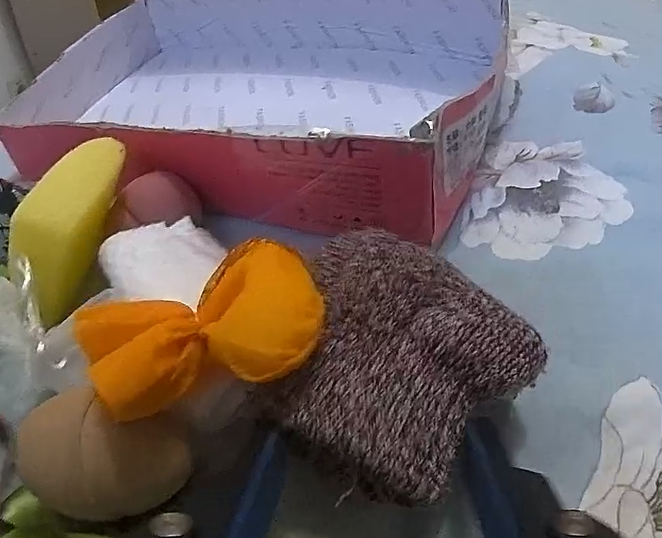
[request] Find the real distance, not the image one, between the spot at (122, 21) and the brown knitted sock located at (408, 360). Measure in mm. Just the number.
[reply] 359
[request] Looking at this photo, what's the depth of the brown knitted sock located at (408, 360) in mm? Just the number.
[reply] 113
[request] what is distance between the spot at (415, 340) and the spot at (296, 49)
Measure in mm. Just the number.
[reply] 276
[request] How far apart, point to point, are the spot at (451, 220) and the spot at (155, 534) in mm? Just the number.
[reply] 158
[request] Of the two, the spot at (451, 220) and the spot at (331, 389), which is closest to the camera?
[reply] spot at (331, 389)
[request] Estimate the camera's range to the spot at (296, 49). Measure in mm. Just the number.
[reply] 325
